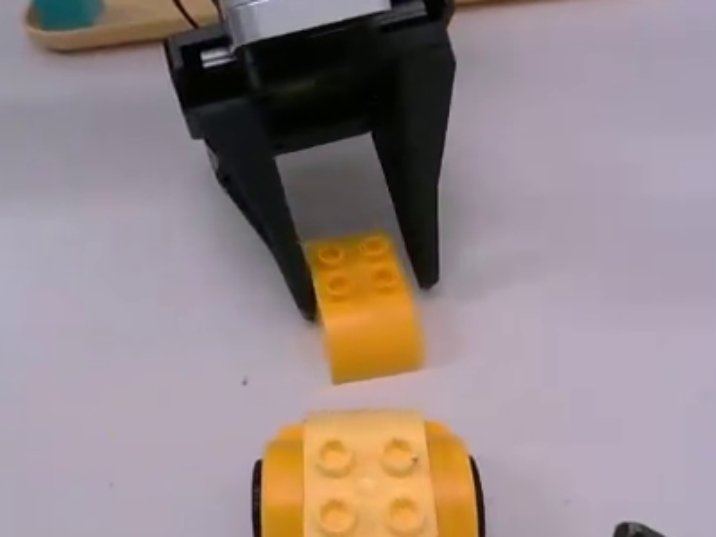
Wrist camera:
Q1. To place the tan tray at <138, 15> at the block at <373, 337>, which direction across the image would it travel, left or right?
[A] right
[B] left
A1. A

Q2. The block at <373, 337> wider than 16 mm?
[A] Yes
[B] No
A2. A

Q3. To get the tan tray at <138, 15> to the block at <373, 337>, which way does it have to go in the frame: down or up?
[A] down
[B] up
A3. A

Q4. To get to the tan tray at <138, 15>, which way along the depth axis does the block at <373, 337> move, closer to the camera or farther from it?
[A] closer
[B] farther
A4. B

